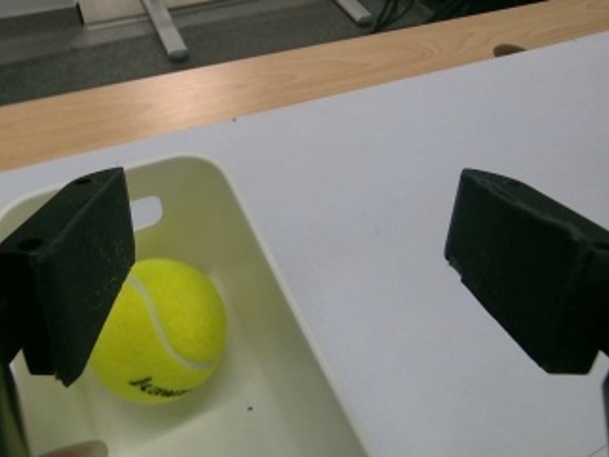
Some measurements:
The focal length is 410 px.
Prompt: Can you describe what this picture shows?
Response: Two dark gripper jaws are held open over a white-topped table, with a yellow tennis ball sitting in a cream plastic container on the left.

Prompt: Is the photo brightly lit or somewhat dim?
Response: It is somewhat dim, with soft, even indoor light.

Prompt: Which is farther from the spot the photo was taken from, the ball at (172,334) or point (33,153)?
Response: Point (33,153) is deeper.

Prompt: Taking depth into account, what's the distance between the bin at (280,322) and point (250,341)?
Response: I'd say 6.7cm.

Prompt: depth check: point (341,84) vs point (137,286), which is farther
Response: The farther one is point (341,84).

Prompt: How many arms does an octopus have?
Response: An octopus has eight arms.

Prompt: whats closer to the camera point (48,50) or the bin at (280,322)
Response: It's the bin at (280,322).

